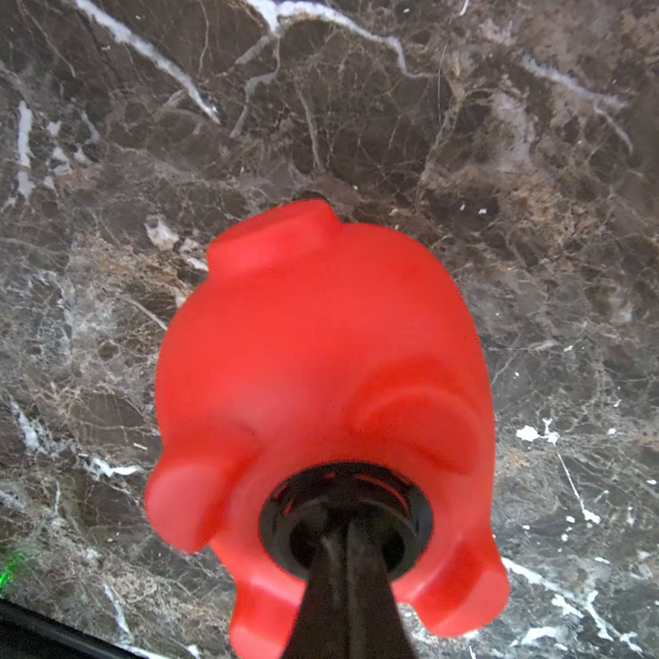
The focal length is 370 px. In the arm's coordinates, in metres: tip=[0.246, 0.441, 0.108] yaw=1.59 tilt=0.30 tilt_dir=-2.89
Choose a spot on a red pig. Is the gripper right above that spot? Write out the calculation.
Red pig: at (323, 365)
Where the gripper would land: (363, 400)
Error right in the image ≈ -0.005 m
Error up in the image ≈ 0.044 m
Image right, in the arm's axes = (cos(yaw), sin(yaw)) = (cos(1.59), sin(1.59)) = (-0.019, 1.000)
Image up, in the arm's axes = (-sin(yaw), cos(yaw)) = (-1.000, -0.019)
Move = error right * image right + error up * image up = -0.005 * (-0.019, 1.000) + 0.044 * (-1.000, -0.019) = (-0.044, -0.006) m
Target = tip + move = (0.246, 0.441) + (-0.044, -0.006) = (0.202, 0.435) m
Length of the move = sqrt((-0.044)^2 + (-0.006)^2) = 0.044 m
Lined up (within 0.02 m)? 0.044 >= 0.02, so no
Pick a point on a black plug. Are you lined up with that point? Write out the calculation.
Black plug: at (419, 513)
Where the gripper would land: (363, 400)
Error right in the image ≈ 0.017 m
Error up in the image ≈ 0.009 m (measured parallel to the ground, though from here the point appears below the landing spot)
Image right, in the arm's axes = (cos(yaw), sin(yaw)) = (cos(1.59), sin(1.59)) = (-0.019, 1.000)
Image up, in the arm's axes = (-sin(yaw), cos(yaw)) = (-1.000, -0.019)
Move = error right * image right + error up * image up = 0.017 * (-0.019, 1.000) + 0.009 * (-1.000, -0.019) = (-0.009, 0.017) m
Target = tip + move = (0.246, 0.441) + (-0.009, 0.017) = (0.237, 0.458) m
Length of the move = sqrt((-0.009)^2 + 0.017^2) = 0.019 m
Lined up (within 0.02 m)? 0.019 < 0.02, so yes
